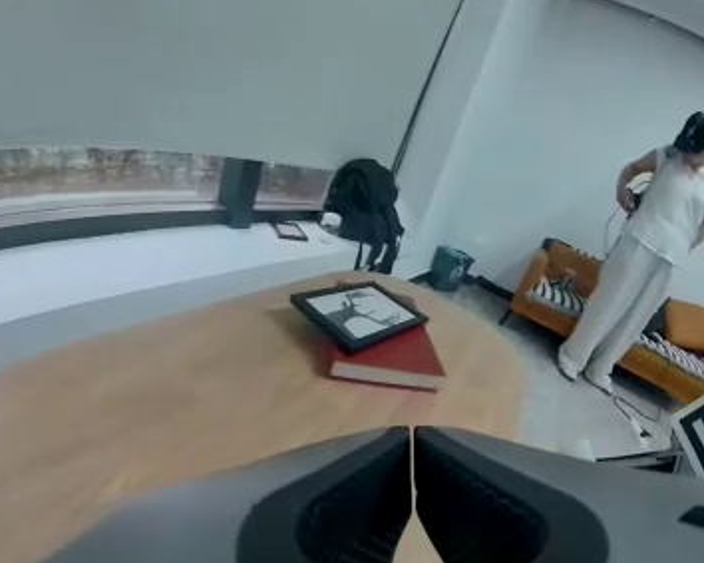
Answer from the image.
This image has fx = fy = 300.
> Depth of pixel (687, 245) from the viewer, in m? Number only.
0.91
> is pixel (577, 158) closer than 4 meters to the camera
yes
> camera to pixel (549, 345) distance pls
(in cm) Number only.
169
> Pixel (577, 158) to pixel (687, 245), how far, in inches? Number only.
46
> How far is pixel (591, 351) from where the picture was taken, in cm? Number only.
131
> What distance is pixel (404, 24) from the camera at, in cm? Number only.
100
